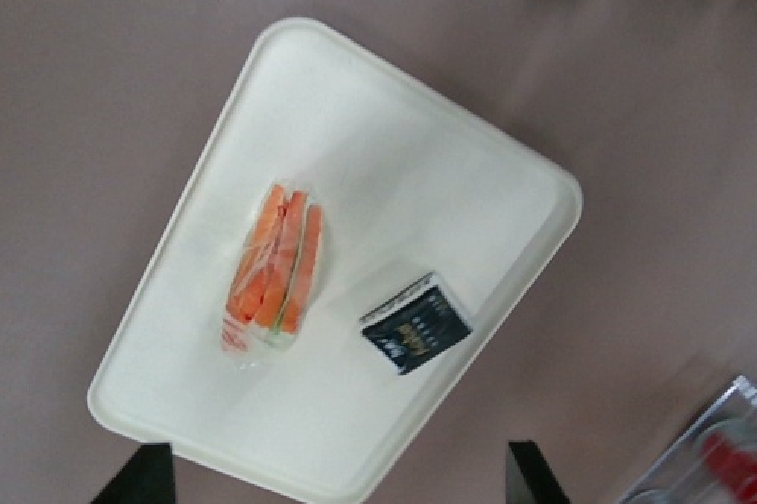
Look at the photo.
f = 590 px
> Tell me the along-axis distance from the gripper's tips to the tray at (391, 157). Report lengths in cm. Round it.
Approx. 28 centimeters.
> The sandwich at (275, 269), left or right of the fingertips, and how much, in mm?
Best guess: 60 millimeters left.
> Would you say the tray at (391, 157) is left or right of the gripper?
Looks like right.
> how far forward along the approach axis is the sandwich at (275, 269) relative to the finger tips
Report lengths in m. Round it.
Something like 0.22 meters.
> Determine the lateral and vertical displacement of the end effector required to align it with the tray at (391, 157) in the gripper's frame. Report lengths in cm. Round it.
Go 1 centimeter right and 8 centimeters up.
